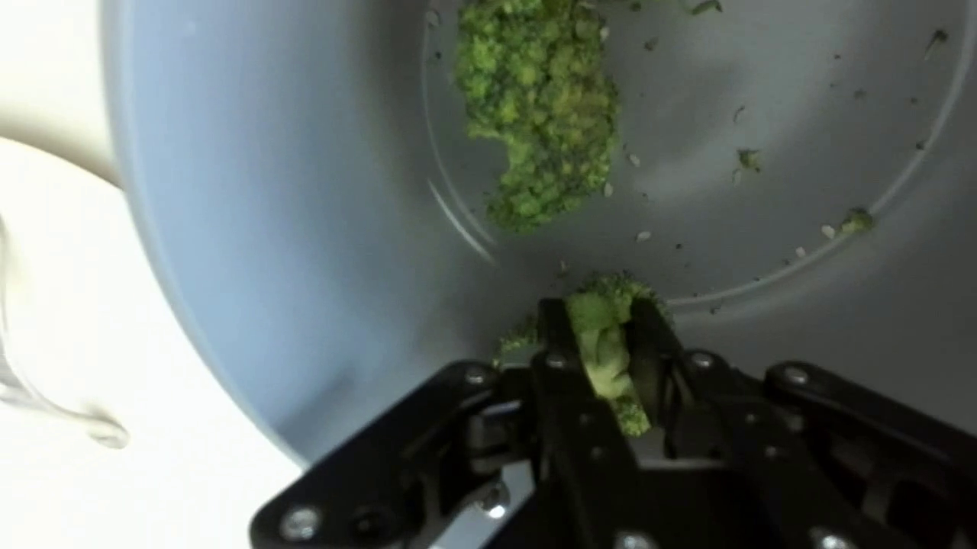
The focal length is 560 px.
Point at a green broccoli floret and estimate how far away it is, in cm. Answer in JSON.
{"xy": [537, 88], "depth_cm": 13.9}
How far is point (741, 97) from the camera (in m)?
0.174
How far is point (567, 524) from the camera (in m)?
0.081
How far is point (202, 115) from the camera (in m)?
0.089
